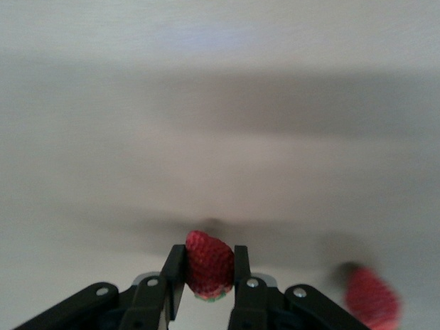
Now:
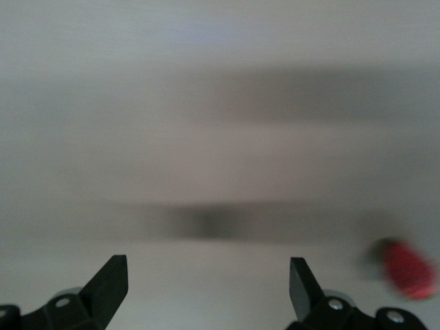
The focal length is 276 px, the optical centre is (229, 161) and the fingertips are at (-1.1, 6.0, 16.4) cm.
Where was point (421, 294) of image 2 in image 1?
[382, 329]
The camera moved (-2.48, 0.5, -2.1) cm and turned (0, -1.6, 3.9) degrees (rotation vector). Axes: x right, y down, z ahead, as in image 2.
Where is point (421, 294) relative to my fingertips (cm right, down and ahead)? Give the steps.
In image 1: (382, 329)
Lens distortion: small
With the camera's turn undone = (382, 329) rotated by (0, 1.6, -3.9) degrees = (404, 321)
Shift in y = 321 - 294 = 27 px
Pixels from centre = 321 - 161 = 160 px
Depth = (focal length × move down - pixels from centre × move ahead) / shift = (276 × 0.5 - 160 × (-2.1)) / 27 = (138 - (-336)) / 27 = 474 / 27 = 17.6 cm
Right of the camera ≈ 12.4 cm
Down from the camera ≈ 8.5 cm
Offset = (right, down, depth) - fingertips = (12.4, 8.5, 17.6) - (-1.1, 6.0, 16.4) = (13.5, 2.5, 1.2) cm
Would closing now pinch that exact spot? no
